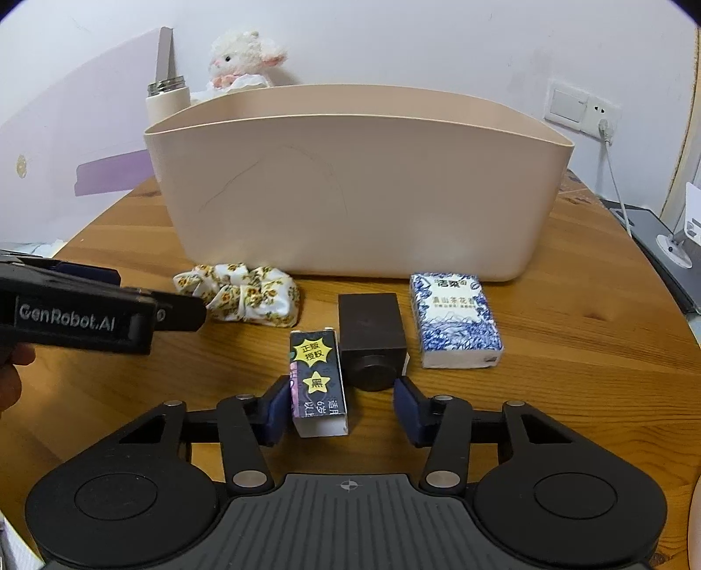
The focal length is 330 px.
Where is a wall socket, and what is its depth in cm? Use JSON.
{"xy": [573, 108], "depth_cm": 43.9}
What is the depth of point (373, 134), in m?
0.148
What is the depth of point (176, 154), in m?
0.159
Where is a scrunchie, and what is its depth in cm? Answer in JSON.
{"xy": [263, 295], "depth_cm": 19.7}
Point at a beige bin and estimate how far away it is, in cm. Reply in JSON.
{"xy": [373, 181], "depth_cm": 16.9}
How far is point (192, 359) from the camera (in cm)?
18.2
